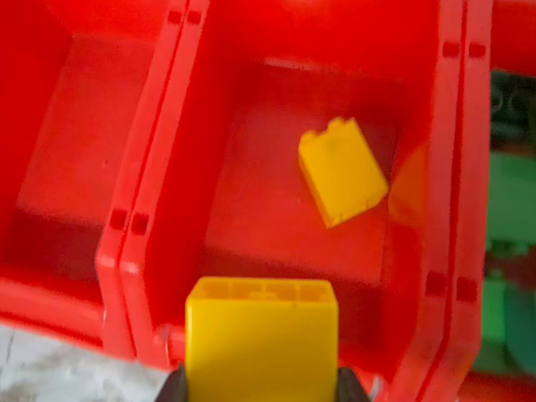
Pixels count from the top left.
Let me know the depth of the square yellow brick at (342, 174). -> 207 mm
how wide would u say the square yellow brick at (342, 174) is -> 35 mm
